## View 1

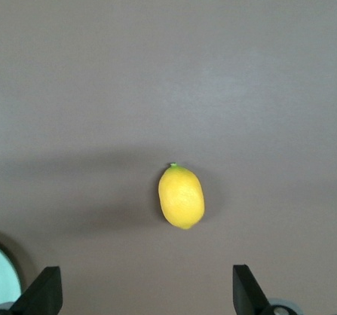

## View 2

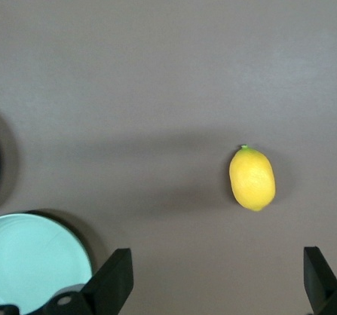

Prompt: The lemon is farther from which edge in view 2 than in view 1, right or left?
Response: Left

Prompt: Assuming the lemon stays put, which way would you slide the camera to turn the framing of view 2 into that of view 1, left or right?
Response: Right

